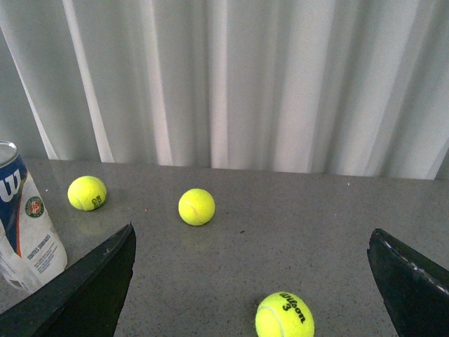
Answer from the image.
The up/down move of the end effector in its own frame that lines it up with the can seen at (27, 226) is 160 mm down.
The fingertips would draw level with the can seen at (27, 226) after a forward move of 186 mm.
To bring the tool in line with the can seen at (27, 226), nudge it left.
